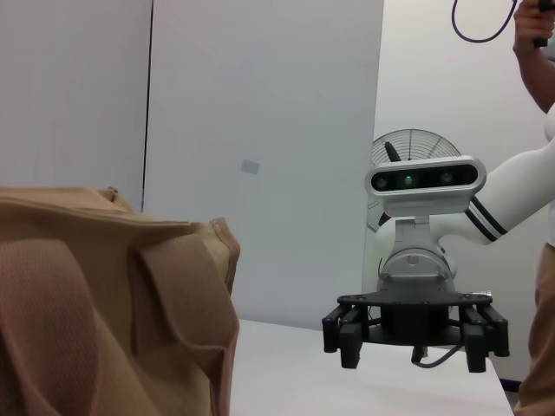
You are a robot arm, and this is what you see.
is the spot at (464, 65) more distant from the lens than the spot at (286, 206)
Yes or no? Yes.
When you look at this picture and think about how far things are from the camera, which would you say is nearer, the spot at (187, 116) or the spot at (12, 147)? Answer in a sentence. When the spot at (187, 116) and the spot at (12, 147) are compared by distance to the camera, the closer is the spot at (12, 147).
Give me the depth of the spot at (214, 153). Measure in centimeters. Roughly is fine. Answer in a sentence. Relative to the camera, the spot at (214, 153) sits at a depth of 94 cm.
Could you estimate how far the spot at (55, 66) is from the camera? Measure in centimeters. Roughly is fine. Answer in a sentence. From the lens, the spot at (55, 66) is about 70 cm away.
The spot at (338, 30): less than 100 cm from camera? Yes or no? Yes.
Quick check: how far is the spot at (338, 30) from the spot at (464, 65)? Measure in centimeters. Roughly is fine. Answer in a sentence. From the spot at (338, 30) to the spot at (464, 65) it is 145 cm.
